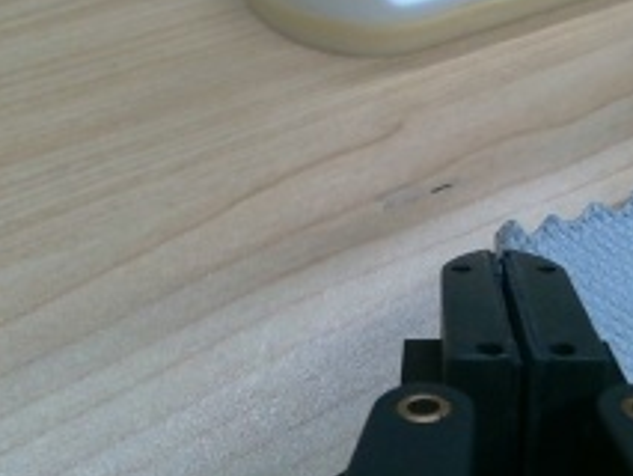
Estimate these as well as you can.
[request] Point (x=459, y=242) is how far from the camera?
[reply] around 13.8 cm
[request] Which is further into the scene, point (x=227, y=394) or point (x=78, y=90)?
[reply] point (x=78, y=90)
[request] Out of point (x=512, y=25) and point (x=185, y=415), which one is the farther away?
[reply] point (x=512, y=25)
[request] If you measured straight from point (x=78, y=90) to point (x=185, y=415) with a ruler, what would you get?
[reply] around 8.8 cm
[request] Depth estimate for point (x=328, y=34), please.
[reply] around 17.0 cm
